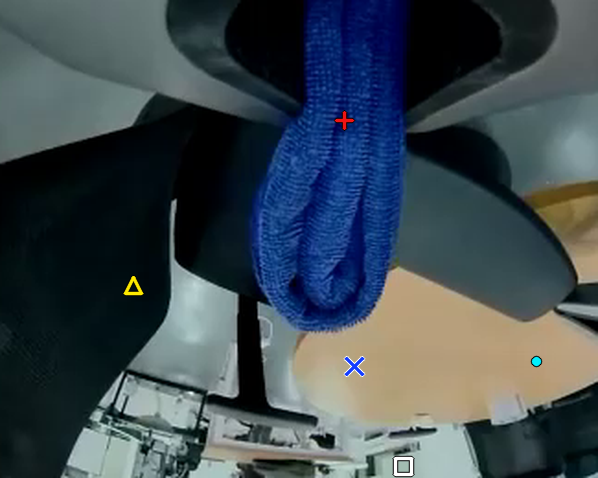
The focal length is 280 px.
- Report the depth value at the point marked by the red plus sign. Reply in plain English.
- Looking through the camera, the point marked by the red plus sign is about 3.2 in away.
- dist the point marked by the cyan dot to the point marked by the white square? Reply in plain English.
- The Euclidean distance from the point marked by the cyan dot to the point marked by the white square measures 241.0 in.
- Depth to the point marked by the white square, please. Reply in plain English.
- The distance between the lens and the point marked by the white square is 171.3 in.
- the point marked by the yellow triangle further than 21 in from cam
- No
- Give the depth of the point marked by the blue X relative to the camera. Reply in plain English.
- As far as I can tell, the point marked by the blue X is 18.2 in from the camera.
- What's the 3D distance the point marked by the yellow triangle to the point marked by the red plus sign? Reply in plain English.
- A string stretched from the point marked by the yellow triangle to the point marked by the red plus sign would measure 16.2 in.
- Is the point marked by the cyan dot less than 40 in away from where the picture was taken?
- Yes
